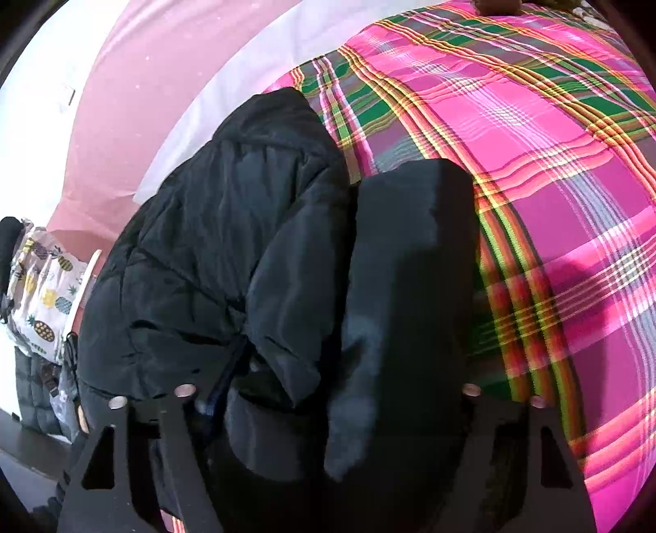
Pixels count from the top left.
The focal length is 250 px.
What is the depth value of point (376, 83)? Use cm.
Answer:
24.6 centimetres.
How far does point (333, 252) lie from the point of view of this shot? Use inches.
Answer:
3.8 inches.
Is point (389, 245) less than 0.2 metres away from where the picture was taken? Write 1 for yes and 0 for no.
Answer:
1
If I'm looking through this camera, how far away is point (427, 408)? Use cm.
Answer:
6.1 centimetres.
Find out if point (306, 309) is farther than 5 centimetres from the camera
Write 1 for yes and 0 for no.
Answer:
1
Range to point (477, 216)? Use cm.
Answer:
10.8 centimetres.
